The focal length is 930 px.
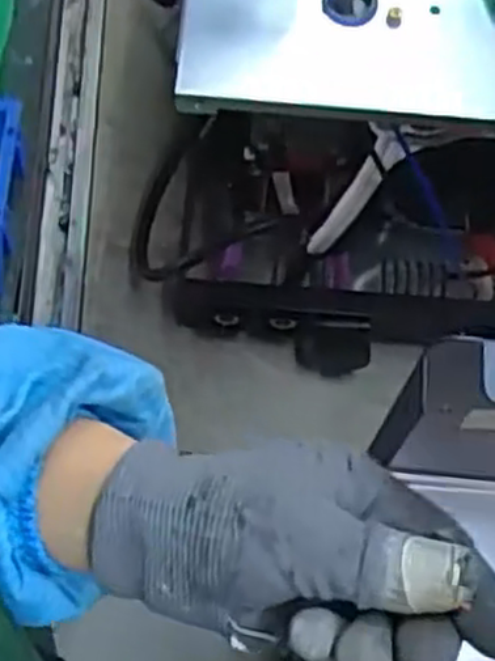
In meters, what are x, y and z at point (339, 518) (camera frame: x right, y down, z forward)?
(0.030, 0.063, 0.308)

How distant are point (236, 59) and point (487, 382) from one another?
35.5cm

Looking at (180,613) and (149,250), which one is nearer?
(180,613)

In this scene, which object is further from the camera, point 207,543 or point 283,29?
point 283,29

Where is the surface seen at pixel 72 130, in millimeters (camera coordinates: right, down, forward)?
(-161, -183, 864)

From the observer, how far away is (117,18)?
0.920 m

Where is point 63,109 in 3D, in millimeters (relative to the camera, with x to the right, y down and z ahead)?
(-171, -204, 874)

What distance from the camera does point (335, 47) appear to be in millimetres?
557

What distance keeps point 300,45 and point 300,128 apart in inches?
6.62

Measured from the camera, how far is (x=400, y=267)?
0.835 metres

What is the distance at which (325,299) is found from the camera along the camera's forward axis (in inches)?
27.75

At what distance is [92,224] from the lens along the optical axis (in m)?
0.823

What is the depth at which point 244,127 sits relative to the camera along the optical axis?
74.6 cm

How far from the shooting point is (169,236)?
2.679ft

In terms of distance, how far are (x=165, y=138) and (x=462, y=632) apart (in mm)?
650

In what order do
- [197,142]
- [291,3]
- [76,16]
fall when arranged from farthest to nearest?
[76,16] → [197,142] → [291,3]

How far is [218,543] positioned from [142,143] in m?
0.620

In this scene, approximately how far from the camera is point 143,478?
32.5cm

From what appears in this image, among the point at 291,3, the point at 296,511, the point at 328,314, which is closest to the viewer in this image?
the point at 296,511

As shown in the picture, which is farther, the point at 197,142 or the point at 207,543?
the point at 197,142

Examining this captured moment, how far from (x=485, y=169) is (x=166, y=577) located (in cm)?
50.5

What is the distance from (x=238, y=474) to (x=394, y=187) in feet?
1.683

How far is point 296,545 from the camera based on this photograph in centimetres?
30.0
